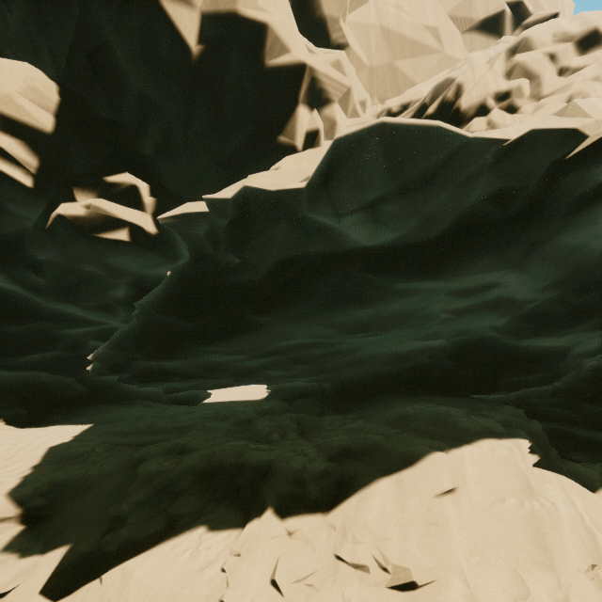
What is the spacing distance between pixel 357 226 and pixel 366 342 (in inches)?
206

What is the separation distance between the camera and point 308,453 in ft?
24.5

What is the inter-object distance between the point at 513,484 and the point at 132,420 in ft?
39.5

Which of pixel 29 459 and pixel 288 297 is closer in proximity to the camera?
pixel 288 297

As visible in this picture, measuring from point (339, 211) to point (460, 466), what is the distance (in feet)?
18.4

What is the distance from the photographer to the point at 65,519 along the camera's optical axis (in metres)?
6.37

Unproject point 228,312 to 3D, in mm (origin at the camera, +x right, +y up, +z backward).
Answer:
(-1374, -222, -5672)

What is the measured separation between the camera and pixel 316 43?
1259 cm

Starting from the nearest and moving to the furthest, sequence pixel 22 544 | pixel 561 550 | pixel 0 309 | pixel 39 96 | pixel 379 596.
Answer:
pixel 379 596
pixel 561 550
pixel 22 544
pixel 39 96
pixel 0 309

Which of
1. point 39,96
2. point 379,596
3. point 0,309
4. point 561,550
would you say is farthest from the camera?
point 0,309

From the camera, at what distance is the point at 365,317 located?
23.3 ft

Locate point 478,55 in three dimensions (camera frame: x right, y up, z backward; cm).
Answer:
(513, 709, -871)

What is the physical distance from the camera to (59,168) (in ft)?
30.6

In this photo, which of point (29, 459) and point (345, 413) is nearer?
point (29, 459)

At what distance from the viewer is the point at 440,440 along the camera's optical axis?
24.0 ft

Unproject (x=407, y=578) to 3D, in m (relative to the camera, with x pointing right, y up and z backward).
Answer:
(1.50, -3.91, -4.23)

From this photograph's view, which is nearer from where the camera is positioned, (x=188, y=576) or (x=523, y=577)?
(x=523, y=577)

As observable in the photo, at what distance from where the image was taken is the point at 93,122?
9.30 m

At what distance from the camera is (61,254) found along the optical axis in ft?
34.2

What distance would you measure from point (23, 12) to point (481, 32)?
66.4ft

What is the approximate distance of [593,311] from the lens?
24.9 feet

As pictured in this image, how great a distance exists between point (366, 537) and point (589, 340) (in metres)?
9.93

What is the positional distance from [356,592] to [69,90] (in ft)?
45.3
